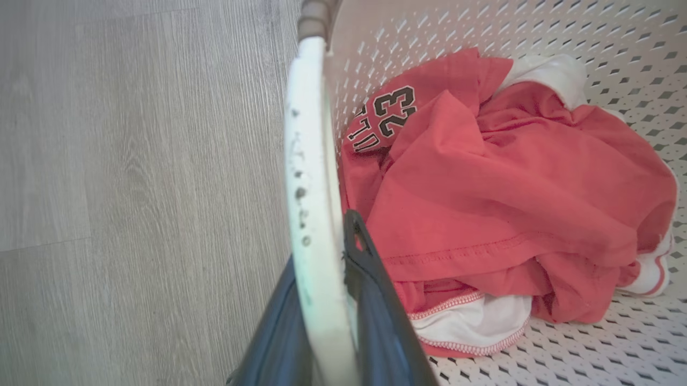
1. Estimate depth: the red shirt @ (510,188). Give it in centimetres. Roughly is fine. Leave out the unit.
14
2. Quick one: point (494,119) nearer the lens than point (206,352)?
Yes.
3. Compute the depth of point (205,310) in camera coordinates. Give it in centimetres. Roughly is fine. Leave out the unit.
35
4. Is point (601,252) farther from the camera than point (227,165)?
No.
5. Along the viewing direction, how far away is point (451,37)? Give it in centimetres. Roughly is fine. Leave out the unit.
18
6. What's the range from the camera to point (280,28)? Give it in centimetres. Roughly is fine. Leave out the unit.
39
